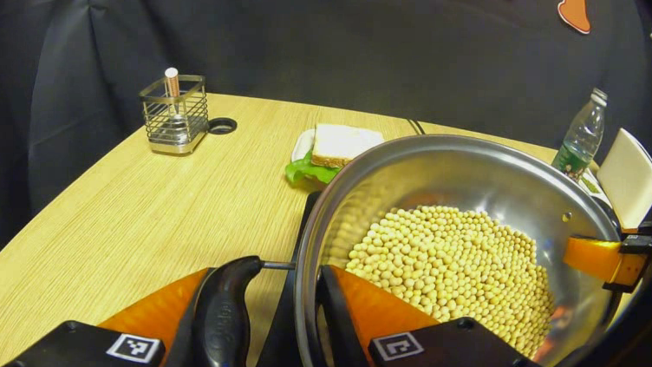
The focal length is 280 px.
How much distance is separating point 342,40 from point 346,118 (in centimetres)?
19.4

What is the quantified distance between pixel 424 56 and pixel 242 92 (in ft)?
1.486

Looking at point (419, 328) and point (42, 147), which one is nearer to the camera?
point (419, 328)

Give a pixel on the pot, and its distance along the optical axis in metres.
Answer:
(462, 180), 0.235 metres

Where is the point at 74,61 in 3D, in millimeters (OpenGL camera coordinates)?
(-557, 301, -369)

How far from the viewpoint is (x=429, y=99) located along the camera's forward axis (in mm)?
605

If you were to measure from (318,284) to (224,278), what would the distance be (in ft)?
0.149

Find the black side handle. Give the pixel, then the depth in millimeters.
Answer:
(224, 332), 83 millimeters

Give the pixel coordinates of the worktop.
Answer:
(125, 224)

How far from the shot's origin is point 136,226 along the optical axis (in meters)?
0.255

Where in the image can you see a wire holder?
(175,115)

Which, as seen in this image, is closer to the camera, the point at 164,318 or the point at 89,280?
the point at 164,318

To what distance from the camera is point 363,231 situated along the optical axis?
0.681ft

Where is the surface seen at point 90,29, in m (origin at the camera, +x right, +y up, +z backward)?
(-0.527, 0.395, -0.366)

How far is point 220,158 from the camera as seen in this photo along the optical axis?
385 mm

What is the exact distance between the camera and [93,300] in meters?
0.170

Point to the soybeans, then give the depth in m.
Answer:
(453, 268), 0.183 m

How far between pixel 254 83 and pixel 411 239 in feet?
1.874

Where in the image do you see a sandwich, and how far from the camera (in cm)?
(336, 147), 36.6 cm

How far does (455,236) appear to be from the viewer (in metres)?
0.210

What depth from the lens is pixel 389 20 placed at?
1.550 feet

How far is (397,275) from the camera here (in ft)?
0.589

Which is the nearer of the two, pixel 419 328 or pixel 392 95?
pixel 419 328
